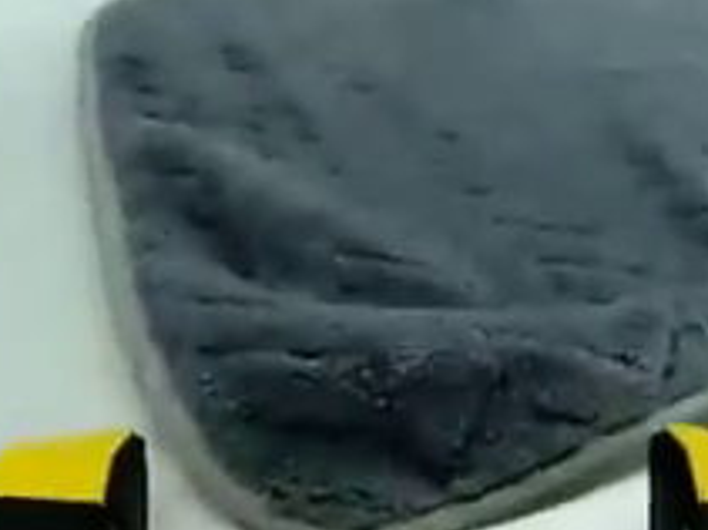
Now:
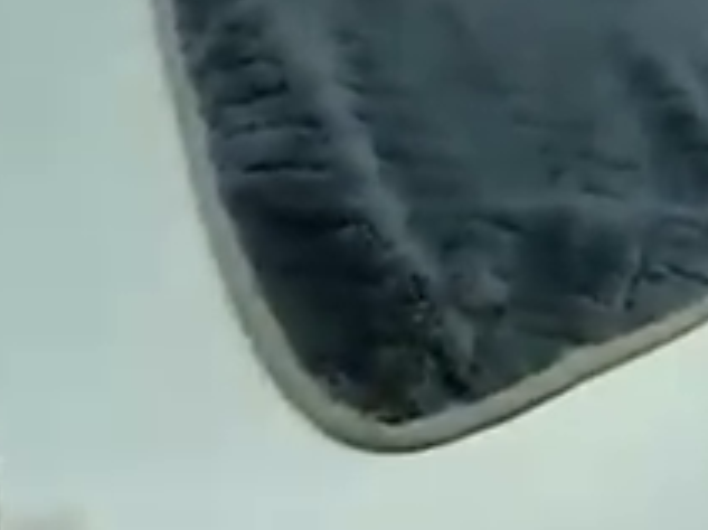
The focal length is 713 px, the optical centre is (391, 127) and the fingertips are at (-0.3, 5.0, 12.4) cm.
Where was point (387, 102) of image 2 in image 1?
[354, 208]
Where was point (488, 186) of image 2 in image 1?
[472, 288]
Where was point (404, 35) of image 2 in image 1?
[373, 136]
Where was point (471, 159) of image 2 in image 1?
[452, 262]
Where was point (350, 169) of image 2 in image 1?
[312, 282]
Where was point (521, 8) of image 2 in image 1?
[505, 99]
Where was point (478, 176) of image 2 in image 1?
[460, 279]
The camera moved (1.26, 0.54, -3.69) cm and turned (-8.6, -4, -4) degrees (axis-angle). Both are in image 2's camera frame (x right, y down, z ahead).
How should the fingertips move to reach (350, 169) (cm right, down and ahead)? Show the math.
In image 1: (312, 282)
Lens distortion: small
With the camera's turn undone = (312, 282) rotated by (8.6, 4, 4) degrees = (357, 168)
Shift in x = 357 - 350 = 7 px, too small to triangulate
Estimated depth: about 20.4 cm
Right of the camera = (x - centre x) * depth / focal length = (350 - 391) * 20.4 / 713 = -1.2 cm
Down from the camera = (y - centre y) * depth / focal length = (169 - 127) * 20.4 / 713 = 1.2 cm
From the fingertips = (right, down, depth) - fingertips = (-1.2, 1.2, 20.4) - (-0.3, 5.0, 12.4) = (-0.9, -3.8, 8.0) cm
Between the fingers? no
